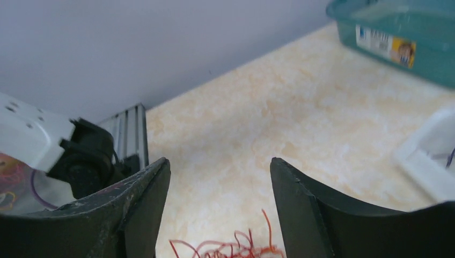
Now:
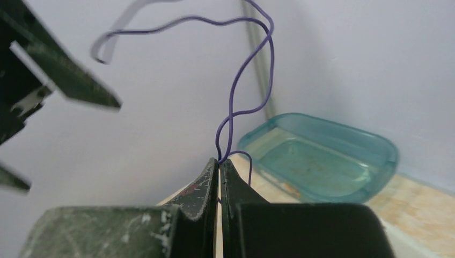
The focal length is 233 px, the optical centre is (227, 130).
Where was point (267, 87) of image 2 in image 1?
out of view
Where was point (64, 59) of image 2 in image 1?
moved
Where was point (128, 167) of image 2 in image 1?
[193, 28]
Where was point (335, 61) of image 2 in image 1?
out of view
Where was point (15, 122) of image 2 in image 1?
moved
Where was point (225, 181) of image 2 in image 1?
on the gripper
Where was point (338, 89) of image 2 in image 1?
out of view
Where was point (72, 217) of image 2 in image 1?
on the gripper
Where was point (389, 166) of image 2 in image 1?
out of view
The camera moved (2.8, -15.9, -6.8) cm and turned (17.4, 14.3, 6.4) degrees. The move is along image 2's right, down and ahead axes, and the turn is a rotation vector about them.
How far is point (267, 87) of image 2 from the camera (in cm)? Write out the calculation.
Match in image 1: out of view, so can't triangulate
Depth by eye ≈ 81.7 cm
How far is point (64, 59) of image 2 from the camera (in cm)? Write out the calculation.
Match in image 1: it moved, so can't triangulate
Depth by eye ≈ 15.2 cm
